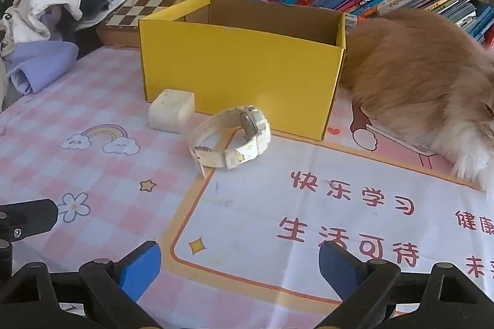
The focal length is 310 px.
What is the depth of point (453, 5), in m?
0.490
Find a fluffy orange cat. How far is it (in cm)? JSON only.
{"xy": [452, 93], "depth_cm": 32.6}
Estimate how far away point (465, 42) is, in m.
0.323
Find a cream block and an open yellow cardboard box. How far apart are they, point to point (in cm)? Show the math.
Cream block: pixel (172, 110), depth ≈ 33.8 cm
Open yellow cardboard box: pixel (240, 71), depth ≈ 32.8 cm
Gap across the image ≈ 8.8 cm
Depth gap = 33.8 - 32.8 = 1.0 cm
Distance = √(gap across the image² + depth gap²) = √(8.8² + 1.0²) = 8.9 cm
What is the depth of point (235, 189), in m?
0.290
